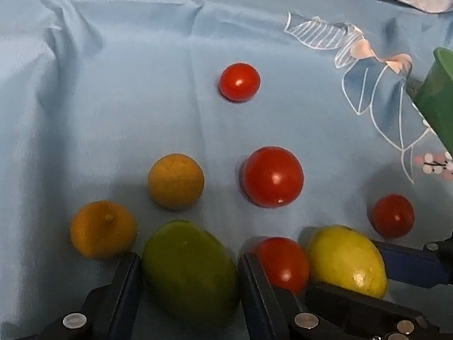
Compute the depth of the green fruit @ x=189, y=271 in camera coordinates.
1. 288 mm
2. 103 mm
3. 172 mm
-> 2.
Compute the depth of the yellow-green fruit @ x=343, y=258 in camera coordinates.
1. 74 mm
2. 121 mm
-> 2.
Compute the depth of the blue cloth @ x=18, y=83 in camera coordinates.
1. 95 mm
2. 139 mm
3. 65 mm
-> 2.
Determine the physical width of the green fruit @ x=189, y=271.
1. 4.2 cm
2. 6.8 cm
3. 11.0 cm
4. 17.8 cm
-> 1.
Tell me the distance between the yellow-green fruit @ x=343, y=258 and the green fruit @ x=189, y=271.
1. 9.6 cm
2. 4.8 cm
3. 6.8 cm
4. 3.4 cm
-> 3.
